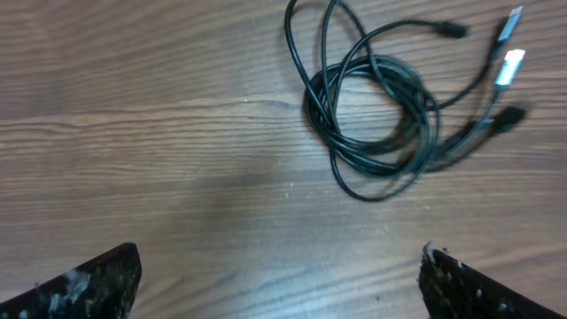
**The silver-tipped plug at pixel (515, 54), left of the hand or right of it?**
Right for the silver-tipped plug at pixel (515, 54).

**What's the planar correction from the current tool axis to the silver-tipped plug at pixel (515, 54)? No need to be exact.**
Move the gripper 8 in to the right and 2 in up.

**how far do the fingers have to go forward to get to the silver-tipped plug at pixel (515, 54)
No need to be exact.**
Close to 7 in.

